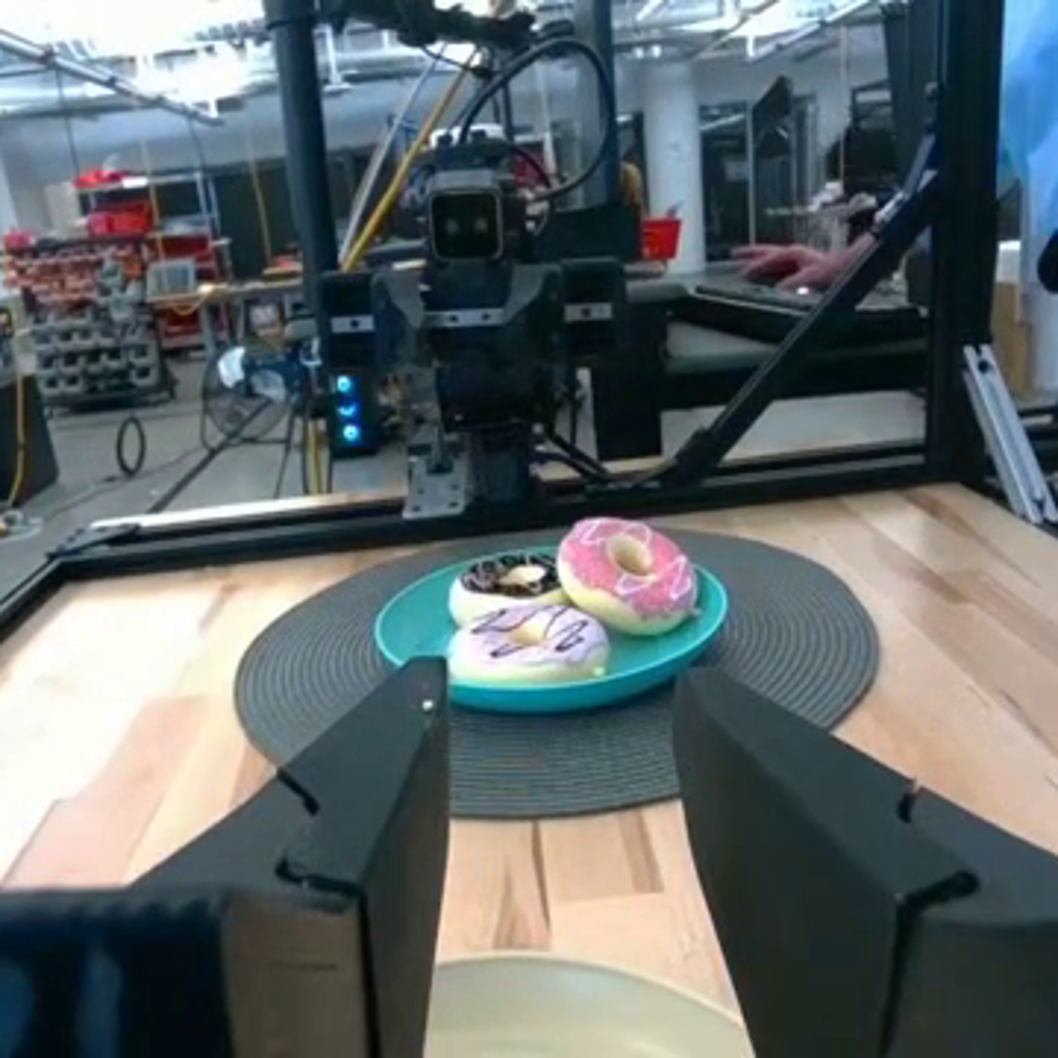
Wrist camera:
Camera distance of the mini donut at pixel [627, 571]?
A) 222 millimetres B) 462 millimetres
B
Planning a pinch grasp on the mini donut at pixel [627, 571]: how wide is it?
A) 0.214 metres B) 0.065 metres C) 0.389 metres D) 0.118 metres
B
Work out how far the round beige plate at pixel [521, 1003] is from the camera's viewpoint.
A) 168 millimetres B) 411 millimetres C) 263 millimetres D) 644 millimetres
C
